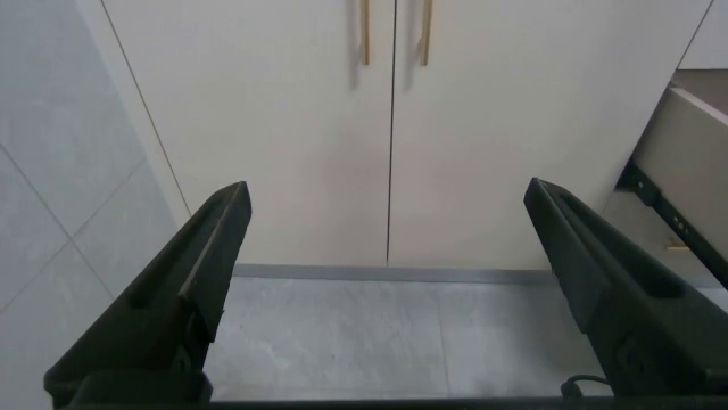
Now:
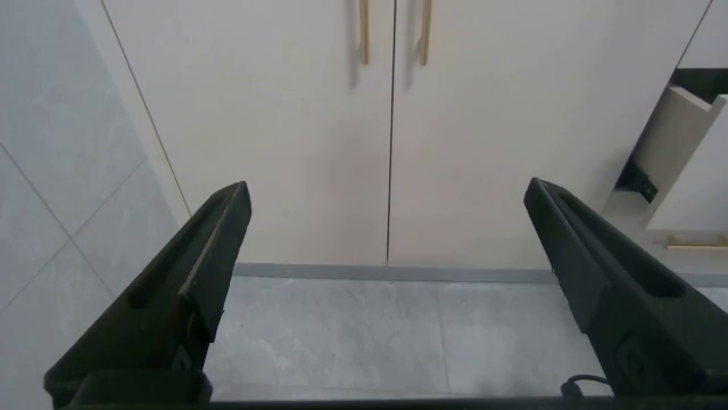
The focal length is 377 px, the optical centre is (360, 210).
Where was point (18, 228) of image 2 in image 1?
[18, 229]
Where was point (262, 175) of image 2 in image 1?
[260, 175]
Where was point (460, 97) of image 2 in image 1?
[460, 98]
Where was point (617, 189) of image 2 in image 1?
[616, 191]
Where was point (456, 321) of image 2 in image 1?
[456, 322]
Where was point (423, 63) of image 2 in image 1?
[423, 63]
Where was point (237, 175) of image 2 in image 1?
[236, 176]
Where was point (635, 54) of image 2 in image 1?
[636, 54]
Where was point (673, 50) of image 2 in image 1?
[673, 50]
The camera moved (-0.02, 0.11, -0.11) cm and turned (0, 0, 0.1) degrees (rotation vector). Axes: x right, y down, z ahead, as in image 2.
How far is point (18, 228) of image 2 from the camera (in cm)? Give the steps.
Match in image 1: (18, 229)
Lens distortion: small
Without the rotation = (18, 229) rotated by (0, 0, -0.1) degrees = (18, 230)
Shift in y = 230 - 228 = 2 px, too small to triangulate
Estimated depth ≈ 44.9 cm
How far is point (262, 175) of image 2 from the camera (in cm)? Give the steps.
Match in image 1: (260, 175)
Lens distortion: small
Without the rotation = (260, 175) rotated by (0, 0, -0.1) degrees = (260, 175)
Shift in x = 260 - 262 = -2 px, too small to triangulate
Estimated depth ≈ 68.5 cm
